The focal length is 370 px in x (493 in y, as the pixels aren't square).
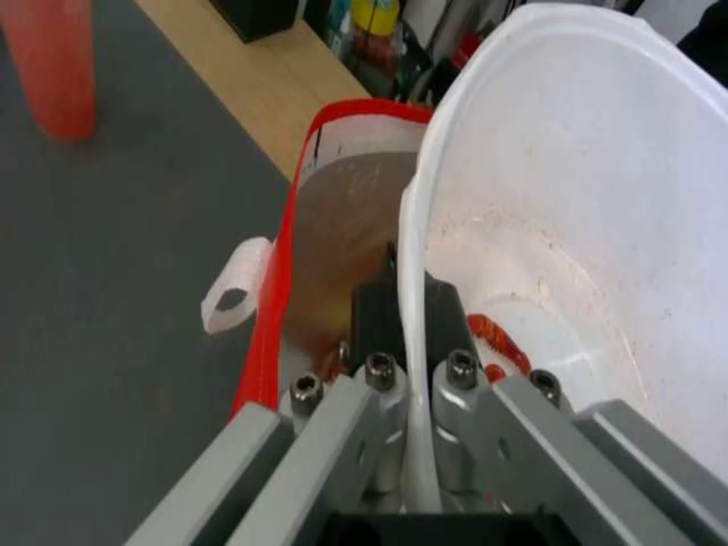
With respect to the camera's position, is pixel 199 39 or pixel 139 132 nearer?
pixel 139 132

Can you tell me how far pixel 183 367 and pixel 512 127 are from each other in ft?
1.143

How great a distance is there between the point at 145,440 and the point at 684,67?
1.399ft

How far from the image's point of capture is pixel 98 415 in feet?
1.083

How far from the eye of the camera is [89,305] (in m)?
0.361

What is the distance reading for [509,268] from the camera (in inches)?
8.02

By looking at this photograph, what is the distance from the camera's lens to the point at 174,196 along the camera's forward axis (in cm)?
44.5

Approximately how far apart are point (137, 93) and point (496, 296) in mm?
499

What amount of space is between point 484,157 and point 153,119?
0.457 m

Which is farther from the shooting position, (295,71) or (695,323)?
(295,71)

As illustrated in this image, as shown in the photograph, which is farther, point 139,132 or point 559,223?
point 139,132

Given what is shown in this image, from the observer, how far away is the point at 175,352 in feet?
1.241

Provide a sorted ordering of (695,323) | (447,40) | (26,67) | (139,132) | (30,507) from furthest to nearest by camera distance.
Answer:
(447,40), (139,132), (26,67), (30,507), (695,323)

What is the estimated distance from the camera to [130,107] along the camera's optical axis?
46.7cm

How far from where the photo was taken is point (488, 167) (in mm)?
183

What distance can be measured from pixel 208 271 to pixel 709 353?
0.430m

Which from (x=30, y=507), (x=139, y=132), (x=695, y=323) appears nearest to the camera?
(x=695, y=323)

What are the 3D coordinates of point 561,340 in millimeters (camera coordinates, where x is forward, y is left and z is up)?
(201, -108, -28)

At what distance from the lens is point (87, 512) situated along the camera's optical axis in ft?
0.992

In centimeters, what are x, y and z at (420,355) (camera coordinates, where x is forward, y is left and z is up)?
(10.2, -1.5, -1.7)

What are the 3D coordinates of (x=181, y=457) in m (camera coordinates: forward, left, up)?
(0.345, 0.172, -0.131)

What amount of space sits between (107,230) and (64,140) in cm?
10.0

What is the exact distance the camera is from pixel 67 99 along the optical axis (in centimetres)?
38.2
